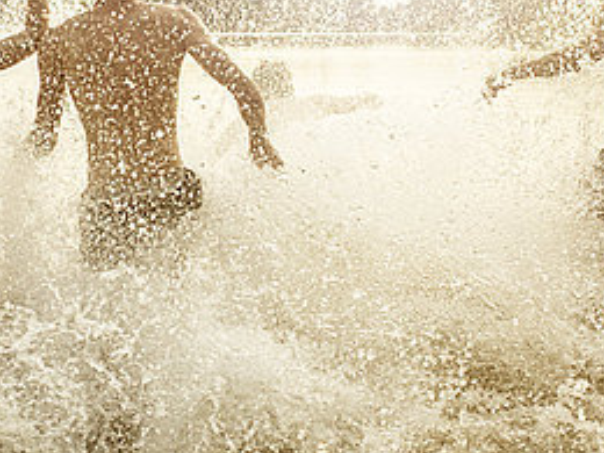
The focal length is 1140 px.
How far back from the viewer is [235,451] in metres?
4.78

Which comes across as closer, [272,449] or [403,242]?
[272,449]

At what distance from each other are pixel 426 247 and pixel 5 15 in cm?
388

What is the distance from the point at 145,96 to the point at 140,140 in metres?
0.22

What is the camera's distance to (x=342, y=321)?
6.61 meters

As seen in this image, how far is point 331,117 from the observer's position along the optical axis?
967cm

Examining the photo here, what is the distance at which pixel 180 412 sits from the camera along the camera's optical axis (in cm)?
497

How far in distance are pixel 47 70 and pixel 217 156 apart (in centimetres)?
293

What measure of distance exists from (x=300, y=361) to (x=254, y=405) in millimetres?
597

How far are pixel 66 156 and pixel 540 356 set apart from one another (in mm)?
3262

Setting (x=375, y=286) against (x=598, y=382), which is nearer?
(x=598, y=382)

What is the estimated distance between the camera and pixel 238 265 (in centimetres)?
658

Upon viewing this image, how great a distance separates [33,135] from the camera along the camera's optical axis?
561 centimetres

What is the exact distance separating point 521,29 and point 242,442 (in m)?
9.00

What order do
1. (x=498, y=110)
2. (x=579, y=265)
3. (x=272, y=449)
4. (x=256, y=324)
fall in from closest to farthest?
(x=272, y=449) < (x=256, y=324) < (x=579, y=265) < (x=498, y=110)

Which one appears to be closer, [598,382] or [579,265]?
[598,382]

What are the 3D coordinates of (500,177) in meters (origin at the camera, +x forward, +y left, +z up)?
(8.00, -1.36, 0.34)

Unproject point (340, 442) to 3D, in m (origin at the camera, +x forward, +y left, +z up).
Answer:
(4.92, -0.16, -0.93)

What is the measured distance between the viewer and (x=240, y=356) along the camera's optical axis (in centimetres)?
528

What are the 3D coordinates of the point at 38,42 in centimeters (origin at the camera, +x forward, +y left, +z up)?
(522, 123, 86)

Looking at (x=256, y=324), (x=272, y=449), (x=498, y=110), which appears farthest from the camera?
(x=498, y=110)

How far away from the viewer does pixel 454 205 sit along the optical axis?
7952 millimetres

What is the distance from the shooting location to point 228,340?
5379mm
